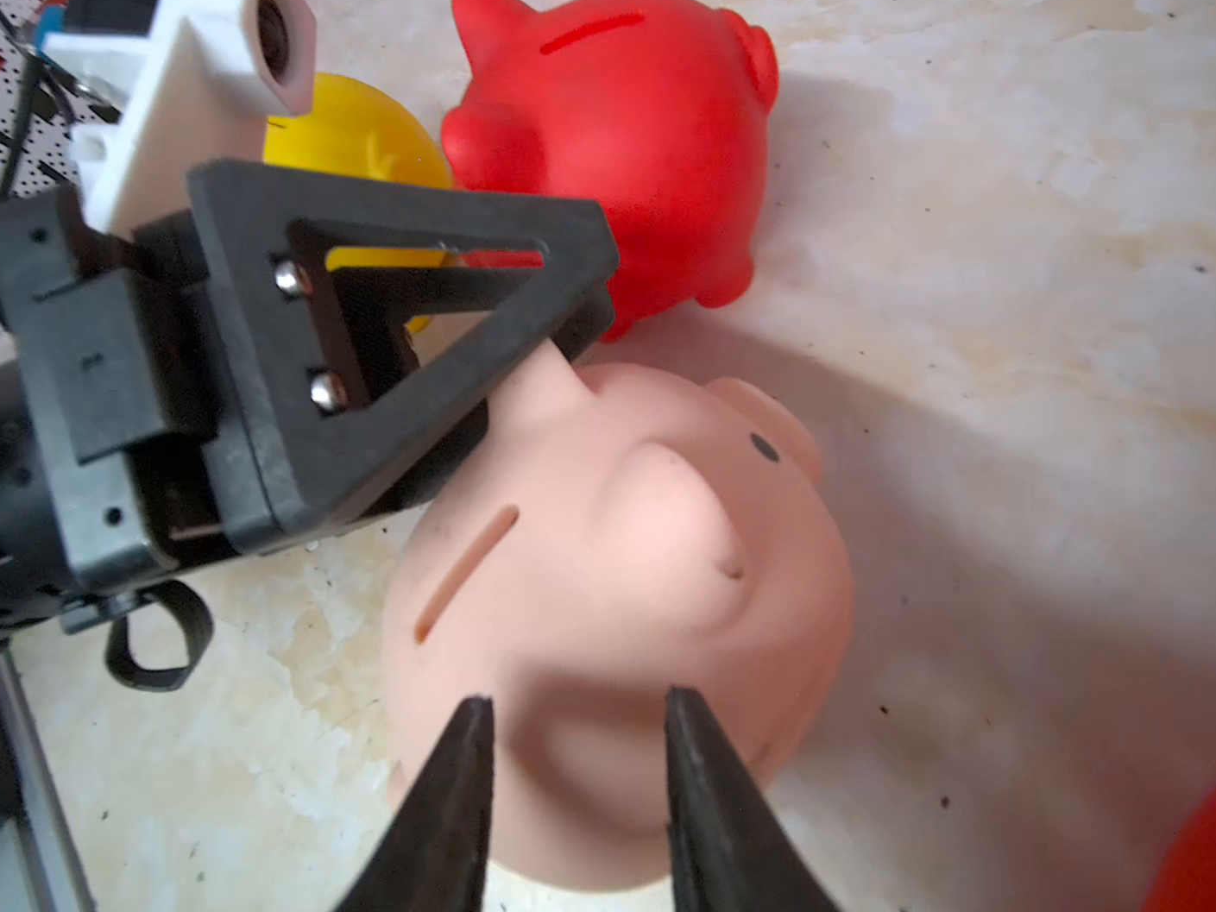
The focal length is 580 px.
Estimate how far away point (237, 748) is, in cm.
24.1
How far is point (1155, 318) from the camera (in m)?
0.18
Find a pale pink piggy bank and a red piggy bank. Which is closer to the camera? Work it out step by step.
Pale pink piggy bank: pixel (616, 621), depth ≈ 10.6 cm
Red piggy bank: pixel (616, 138), depth ≈ 17.4 cm
Comparison: 10.6 < 17.4
Closer: pale pink piggy bank
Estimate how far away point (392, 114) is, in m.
0.26
